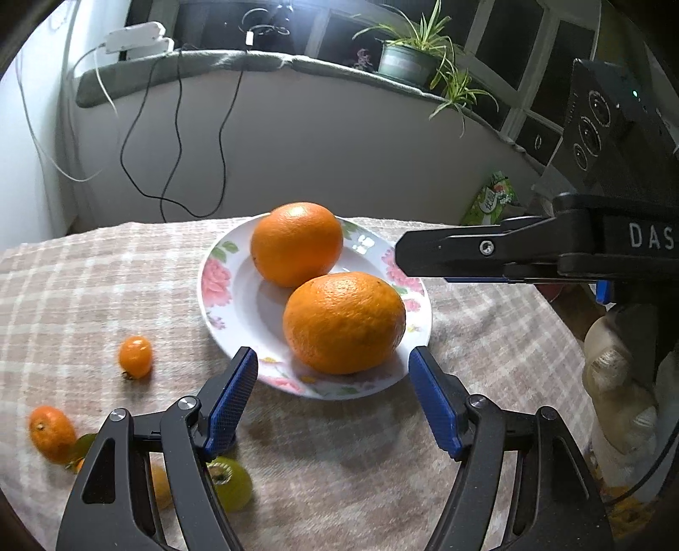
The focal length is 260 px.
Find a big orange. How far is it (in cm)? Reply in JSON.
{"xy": [343, 322], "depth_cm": 12.6}
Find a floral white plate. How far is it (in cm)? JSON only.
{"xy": [241, 307], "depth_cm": 17.7}
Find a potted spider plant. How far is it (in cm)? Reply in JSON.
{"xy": [406, 64], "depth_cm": 44.7}
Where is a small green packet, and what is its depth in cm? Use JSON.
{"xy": [486, 209], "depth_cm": 76.9}
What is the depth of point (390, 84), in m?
0.440
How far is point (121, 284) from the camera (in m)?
0.172
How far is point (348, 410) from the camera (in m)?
0.160
